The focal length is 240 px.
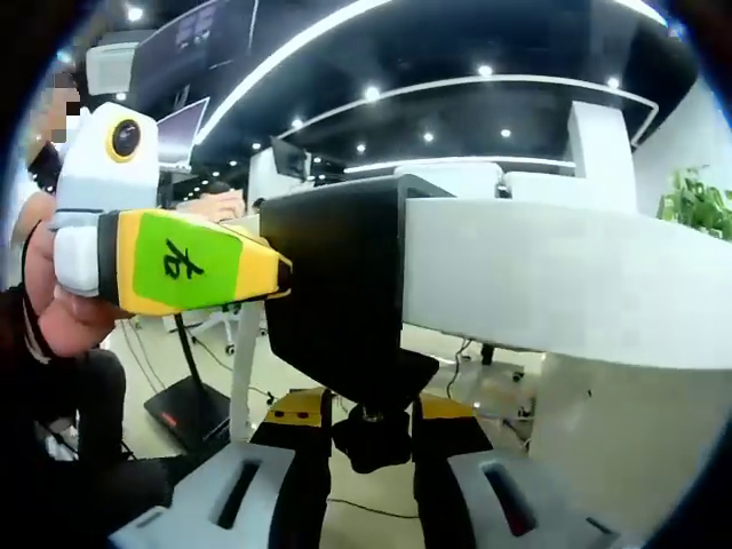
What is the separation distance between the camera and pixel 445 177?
2.801 feet

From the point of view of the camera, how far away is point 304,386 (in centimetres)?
106.8

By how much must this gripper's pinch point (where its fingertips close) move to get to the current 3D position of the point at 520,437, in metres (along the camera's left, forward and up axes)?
(-0.559, 0.541, -0.586)

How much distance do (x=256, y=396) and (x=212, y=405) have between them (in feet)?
0.84

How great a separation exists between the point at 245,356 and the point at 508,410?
1.07 meters

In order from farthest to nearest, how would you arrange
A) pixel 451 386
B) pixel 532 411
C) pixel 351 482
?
pixel 451 386 → pixel 532 411 → pixel 351 482

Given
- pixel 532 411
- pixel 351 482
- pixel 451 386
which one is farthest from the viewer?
pixel 451 386

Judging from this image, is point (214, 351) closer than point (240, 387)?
No

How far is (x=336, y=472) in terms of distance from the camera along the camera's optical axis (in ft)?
1.92

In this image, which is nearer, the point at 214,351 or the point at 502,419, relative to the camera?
the point at 502,419

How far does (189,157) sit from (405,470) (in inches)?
45.68

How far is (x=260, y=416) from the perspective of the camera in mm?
801

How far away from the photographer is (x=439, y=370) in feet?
4.02

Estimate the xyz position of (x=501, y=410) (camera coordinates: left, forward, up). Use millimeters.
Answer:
(-559, 858, -603)

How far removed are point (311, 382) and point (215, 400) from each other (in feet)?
1.64

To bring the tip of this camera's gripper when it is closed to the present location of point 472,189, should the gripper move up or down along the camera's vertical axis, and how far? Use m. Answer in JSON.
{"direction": "up", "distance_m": 0.377}

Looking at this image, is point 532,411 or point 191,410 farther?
point 532,411

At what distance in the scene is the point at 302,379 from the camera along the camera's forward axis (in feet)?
3.68

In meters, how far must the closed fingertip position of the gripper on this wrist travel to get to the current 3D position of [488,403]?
1.08

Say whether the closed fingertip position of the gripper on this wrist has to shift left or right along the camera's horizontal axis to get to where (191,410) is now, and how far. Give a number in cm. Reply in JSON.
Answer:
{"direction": "left", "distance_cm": 74.3}

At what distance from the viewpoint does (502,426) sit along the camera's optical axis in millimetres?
760

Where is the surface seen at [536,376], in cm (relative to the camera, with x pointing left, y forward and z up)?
(-90.7, 106.3, -57.4)

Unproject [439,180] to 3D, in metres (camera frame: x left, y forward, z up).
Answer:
(-0.245, 0.868, 0.373)

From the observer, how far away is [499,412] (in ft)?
2.77

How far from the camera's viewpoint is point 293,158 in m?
1.93

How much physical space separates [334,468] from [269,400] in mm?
451

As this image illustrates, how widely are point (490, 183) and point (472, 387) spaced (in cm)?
95.0
